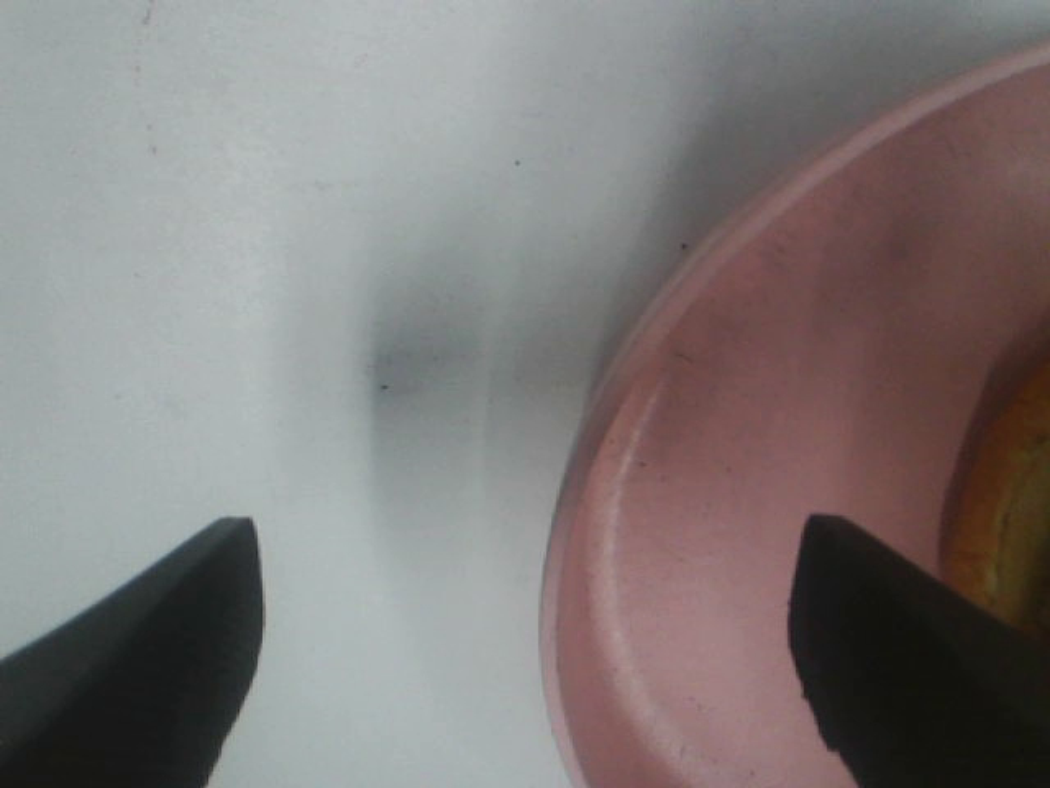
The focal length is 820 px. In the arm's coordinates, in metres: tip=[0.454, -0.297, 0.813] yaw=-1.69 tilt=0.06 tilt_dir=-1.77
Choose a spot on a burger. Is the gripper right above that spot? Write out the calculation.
Burger: at (1004, 493)
Spot straight below the gripper: (504, 423)
Gap right in the image ≈ 0.090 m
Gap up in the image ≈ -0.003 m
Image right, in the arm's axes = (cos(yaw), sin(yaw)) = (cos(-1.69), sin(-1.69)) = (-0.119, -0.993)
Image up, in the arm's axes = (-sin(yaw), cos(yaw)) = (0.993, -0.119)
Move = gap right × image right + gap up × image up = 0.090 × (-0.119, -0.993) + (-0.003) × (0.993, -0.119) = (-0.014, -0.089) m
Target = tip + move = (0.454, -0.297) + (-0.014, -0.089) = (0.440, -0.386) m
Distance to move = √((-0.014)² + (-0.089)²) = 0.090 m
Lined up (within 0.02 m)? 0.090 ≥ 0.02, so no
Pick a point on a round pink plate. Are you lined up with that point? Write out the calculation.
Round pink plate: at (771, 442)
Spot straight below the gripper: (504, 423)
Gap right in the image ≈ 0.055 m
Gap up in the image ≈ -0.002 m
Image right, in the arm's axes = (cos(yaw), sin(yaw)) = (cos(-1.69), sin(-1.69)) = (-0.119, -0.993)
Image up, in the arm's axes = (-sin(yaw), cos(yaw)) = (0.993, -0.119)
Move = gap right × image right + gap up × image up = 0.055 × (-0.119, -0.993) + (-0.002) × (0.993, -0.119) = (-0.009, -0.054) m
Target = tip + move = (0.454, -0.297) + (-0.009, -0.054) = (0.445, -0.351) m
Distance to move = √((-0.009)² + (-0.054)²) = 0.055 m
Lined up (within 0.02 m)? 0.055 ≥ 0.02, so no
